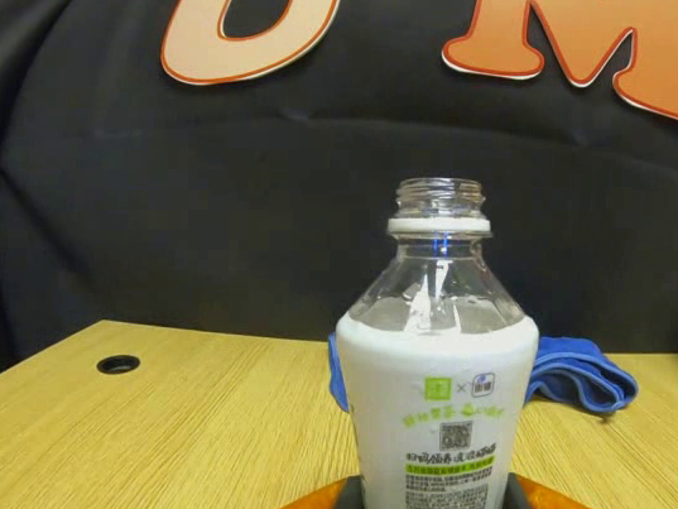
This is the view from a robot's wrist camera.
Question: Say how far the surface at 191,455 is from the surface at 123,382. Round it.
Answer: Roughly 18cm in a straight line.

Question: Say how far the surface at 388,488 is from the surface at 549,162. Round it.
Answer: Roughly 43cm in a straight line.

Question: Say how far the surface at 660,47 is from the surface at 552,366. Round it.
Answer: Roughly 49cm in a straight line.

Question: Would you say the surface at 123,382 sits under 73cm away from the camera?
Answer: yes

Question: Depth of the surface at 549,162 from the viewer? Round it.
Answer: Roughly 41cm.

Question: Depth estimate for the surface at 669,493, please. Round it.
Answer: Maybe 16cm.

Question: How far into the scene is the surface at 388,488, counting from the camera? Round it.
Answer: 10cm from the camera.

